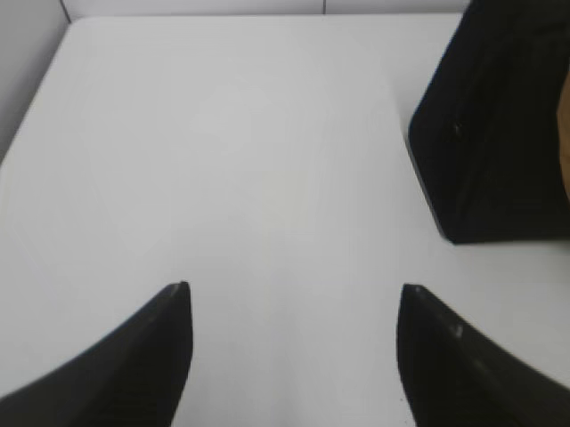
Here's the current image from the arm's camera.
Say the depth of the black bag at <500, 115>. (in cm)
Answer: Roughly 32.1 centimeters
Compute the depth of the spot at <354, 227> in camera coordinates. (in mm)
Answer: Roughly 411 millimeters
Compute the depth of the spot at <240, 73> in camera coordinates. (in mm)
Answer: Roughly 572 millimeters
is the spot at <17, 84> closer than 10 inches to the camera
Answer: No
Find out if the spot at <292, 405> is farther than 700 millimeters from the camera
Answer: No
